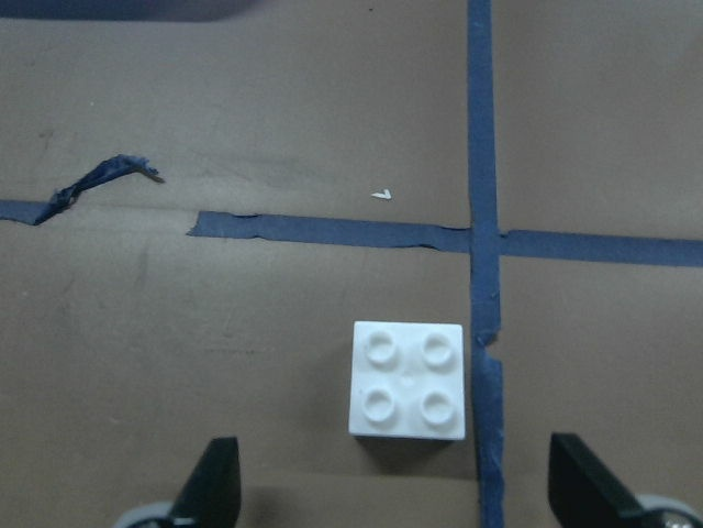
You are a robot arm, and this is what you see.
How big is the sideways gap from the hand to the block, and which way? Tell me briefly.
Best guess: 0.3 centimeters right.

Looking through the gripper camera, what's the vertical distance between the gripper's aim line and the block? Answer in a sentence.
Move 3.1 centimeters up.

